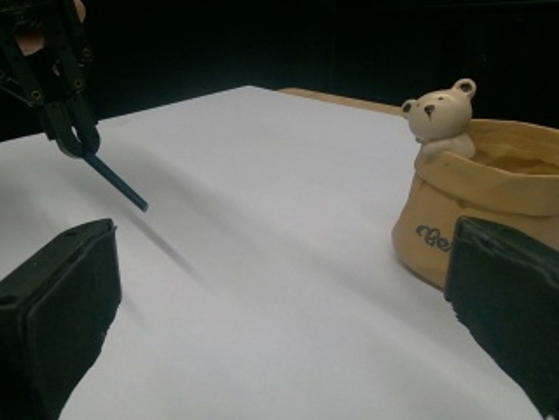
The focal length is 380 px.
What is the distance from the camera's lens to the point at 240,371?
0.575 ft

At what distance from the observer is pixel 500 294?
8.0cm

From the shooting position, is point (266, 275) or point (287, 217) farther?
point (287, 217)

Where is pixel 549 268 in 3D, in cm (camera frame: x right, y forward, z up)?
(4.8, 7.1, -1.0)

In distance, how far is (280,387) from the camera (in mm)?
168

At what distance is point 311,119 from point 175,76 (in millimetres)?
664

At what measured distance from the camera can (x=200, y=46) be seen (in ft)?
3.500

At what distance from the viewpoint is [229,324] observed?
20.1 cm

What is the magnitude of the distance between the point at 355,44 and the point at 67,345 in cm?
159.0

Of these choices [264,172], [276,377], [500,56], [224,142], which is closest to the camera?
[276,377]

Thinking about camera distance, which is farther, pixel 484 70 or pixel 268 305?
pixel 484 70

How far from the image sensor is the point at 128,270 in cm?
24.4

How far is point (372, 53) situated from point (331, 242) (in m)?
1.396

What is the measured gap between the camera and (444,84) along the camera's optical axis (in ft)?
4.866

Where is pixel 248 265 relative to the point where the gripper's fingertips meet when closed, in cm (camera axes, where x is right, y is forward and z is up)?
(-2.0, 13.3, -2.9)

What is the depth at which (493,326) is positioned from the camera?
0.082 meters

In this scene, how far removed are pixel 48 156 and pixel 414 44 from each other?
4.468 feet

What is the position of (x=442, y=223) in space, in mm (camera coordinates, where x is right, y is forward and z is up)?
(82, 198, -7)

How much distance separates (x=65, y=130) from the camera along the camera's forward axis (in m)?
0.248

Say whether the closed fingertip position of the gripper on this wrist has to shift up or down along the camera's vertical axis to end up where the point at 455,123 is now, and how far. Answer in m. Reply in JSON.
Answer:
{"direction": "up", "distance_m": 0.047}

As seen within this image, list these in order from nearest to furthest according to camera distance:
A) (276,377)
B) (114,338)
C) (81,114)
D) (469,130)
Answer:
1. (276,377)
2. (114,338)
3. (469,130)
4. (81,114)

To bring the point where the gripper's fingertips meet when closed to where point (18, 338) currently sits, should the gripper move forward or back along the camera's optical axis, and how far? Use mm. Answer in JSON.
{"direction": "back", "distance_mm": 59}

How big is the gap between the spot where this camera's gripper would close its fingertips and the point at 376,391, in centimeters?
9.9

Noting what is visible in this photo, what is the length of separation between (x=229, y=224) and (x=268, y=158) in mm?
134

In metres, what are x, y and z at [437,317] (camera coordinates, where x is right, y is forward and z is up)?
(0.081, 0.202, -0.056)

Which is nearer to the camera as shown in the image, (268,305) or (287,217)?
(268,305)

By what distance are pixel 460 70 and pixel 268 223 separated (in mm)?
1433
